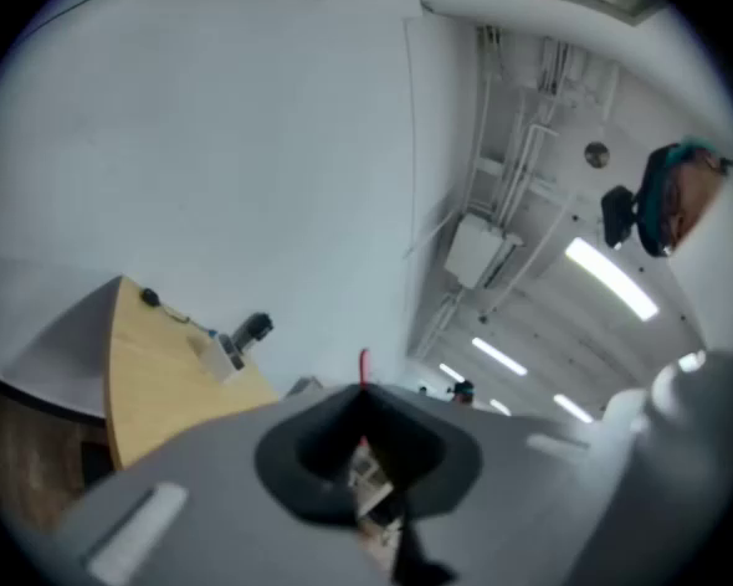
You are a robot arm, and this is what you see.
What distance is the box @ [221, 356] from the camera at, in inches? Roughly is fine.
I'd say 16 inches.
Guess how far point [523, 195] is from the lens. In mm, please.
Roughly 1511 millimeters from the viewpoint.
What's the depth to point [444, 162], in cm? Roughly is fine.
The depth is 135 centimeters.
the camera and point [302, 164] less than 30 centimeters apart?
No
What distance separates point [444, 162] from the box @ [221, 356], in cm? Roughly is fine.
roughly 192 centimeters
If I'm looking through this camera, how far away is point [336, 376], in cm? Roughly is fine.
I'd estimate 203 centimeters.
